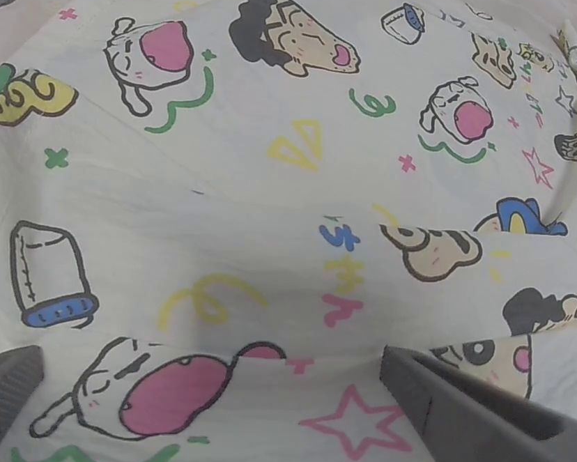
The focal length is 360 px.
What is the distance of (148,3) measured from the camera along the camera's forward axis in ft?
0.438

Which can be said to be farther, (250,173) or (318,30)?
(318,30)

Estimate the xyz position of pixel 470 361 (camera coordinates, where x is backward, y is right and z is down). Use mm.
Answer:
(-100, 53, 37)

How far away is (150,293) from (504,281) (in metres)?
0.108

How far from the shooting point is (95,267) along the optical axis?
0.081 m

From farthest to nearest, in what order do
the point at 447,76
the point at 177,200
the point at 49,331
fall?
the point at 447,76 > the point at 177,200 > the point at 49,331

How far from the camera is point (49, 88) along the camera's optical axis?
89 mm

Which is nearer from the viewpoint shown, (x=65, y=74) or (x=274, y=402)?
(x=274, y=402)

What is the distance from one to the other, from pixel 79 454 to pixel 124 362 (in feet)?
0.074

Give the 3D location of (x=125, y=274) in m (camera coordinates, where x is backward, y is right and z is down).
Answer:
(-0.083, -0.039, 0.012)

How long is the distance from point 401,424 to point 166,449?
0.053m

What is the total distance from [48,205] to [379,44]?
164mm

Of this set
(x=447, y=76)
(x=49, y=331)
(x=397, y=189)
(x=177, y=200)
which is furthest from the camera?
(x=447, y=76)

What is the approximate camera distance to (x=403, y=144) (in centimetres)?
14.2

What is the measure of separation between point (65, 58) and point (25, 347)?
0.333 ft

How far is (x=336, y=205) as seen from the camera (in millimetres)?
119

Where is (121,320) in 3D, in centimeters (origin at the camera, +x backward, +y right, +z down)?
(-7.8, -3.8, 2.2)

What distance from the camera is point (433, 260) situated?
111mm

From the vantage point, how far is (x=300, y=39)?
14.4 cm

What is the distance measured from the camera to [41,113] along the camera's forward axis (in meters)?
0.087

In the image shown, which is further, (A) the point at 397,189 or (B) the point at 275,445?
(A) the point at 397,189

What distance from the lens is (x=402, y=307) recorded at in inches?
3.87

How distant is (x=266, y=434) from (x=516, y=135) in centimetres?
18.5
